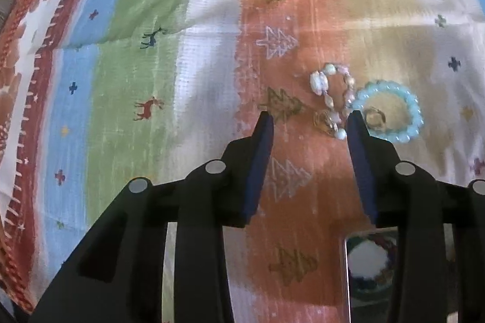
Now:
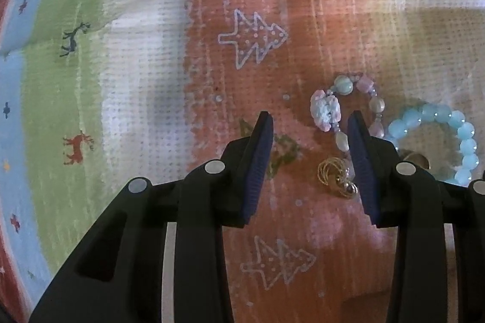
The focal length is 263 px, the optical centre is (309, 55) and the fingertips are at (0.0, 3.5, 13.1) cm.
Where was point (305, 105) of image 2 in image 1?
[307, 80]
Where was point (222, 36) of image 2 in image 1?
[259, 41]
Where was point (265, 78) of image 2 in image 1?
[284, 65]
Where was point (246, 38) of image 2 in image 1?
[273, 43]
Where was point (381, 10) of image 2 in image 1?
[355, 27]
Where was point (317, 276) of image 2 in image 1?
[312, 192]
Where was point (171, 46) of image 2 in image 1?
[226, 45]
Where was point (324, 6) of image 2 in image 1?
[319, 25]
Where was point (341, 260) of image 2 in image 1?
[328, 182]
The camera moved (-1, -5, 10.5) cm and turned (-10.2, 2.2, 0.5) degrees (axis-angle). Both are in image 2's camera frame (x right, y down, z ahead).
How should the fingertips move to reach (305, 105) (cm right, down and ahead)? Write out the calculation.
Same point in image 1: (307, 80)
Lens distortion: small
Corrected for the turn = (307, 80) rotated by (10.2, -2.2, -0.5) degrees = (297, 33)
Disparity in y = 33 − 105 = -72 px
Pixels from centre = 33 − 55 = -22 px
Depth = (focal length × move down − pixels from centre × move ahead) ÷ disparity = (263 × (-5) − (-22) × 10.5) ÷ (-72) = (-1315 − (-231)) ÷ (-72) = -1084 ÷ (-72) = 15.1 cm
Right of the camera = (x − centre x) × depth ÷ focal length = (305 − 309) × 15.1 ÷ 263 = -0.2 cm
Down from the camera = (y − centre y) × depth ÷ focal length = (105 − 55) × 15.1 ÷ 263 = 2.9 cm
From the fingertips = (right, down, depth) − fingertips = (-0.2, 2.9, 15.1) − (0.0, 3.5, 13.1) = (-0.2, -0.6, 2.0) cm
Between the fingers? no
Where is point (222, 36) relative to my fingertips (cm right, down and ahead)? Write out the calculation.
Same point in image 1: (259, 41)
Lens distortion: small
Corrected for the turn = (259, 41) rotated by (10.2, -2.2, -0.5) degrees = (247, -7)
Disparity in y = -7 − 36 = -43 px
Pixels from centre = -7 − 55 = -62 px
Depth = (focal length × move down − pixels from centre × move ahead) ÷ disparity = (263 × (-5) − (-62) × 10.5) ÷ (-43) = (-1315 − (-651)) ÷ (-43) = -664 ÷ (-43) = 15.4 cm
Right of the camera ≈ -5.2 cm
Down from the camera ≈ -1.2 cm
From the fingertips = (right, down, depth) − fingertips = (-5.2, -1.2, 15.4) − (0.0, 3.5, 13.1) = (-5.2, -4.7, 2.3) cm
Between the fingers? no
